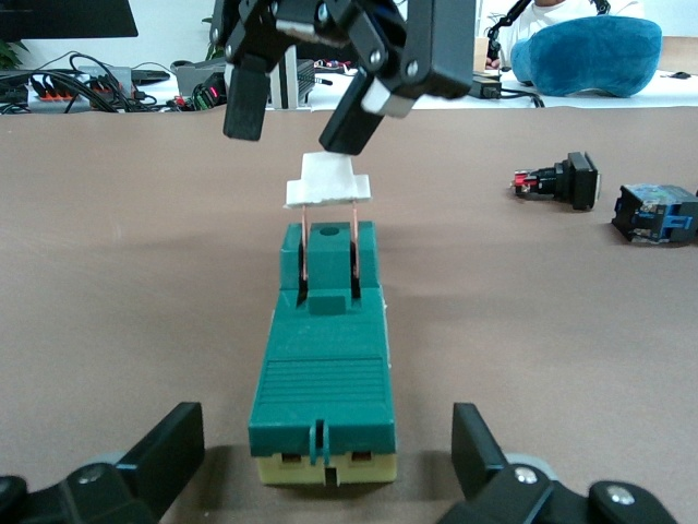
I'm wondering how far pixel [467, 285] is from the load switch at [322, 360].
0.125 m
From pixel [436, 318], how far is pixel [548, 135]?
0.428 m
How far off is pixel [192, 395] from whoever took this picture?
0.168 m
Estimate the distance between the camera and pixel [467, 285].
0.238 m
Where along the depth axis is the load switch at [322, 360], counting from the camera?
0.140 m
